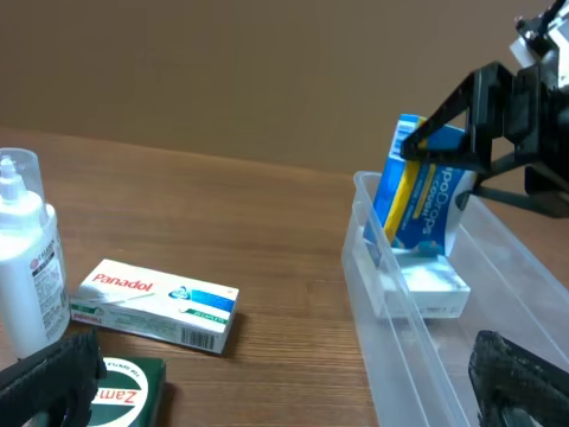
In an upside-down mirrored copy of this picture, flipped only top to bottom, which half holds the part of the small dark green cardboard box at <127, 399>: left or right? -> left
Scanning the photo from its right edge to its left, does the centre come before or after the small dark green cardboard box at <127, 399>? -> before
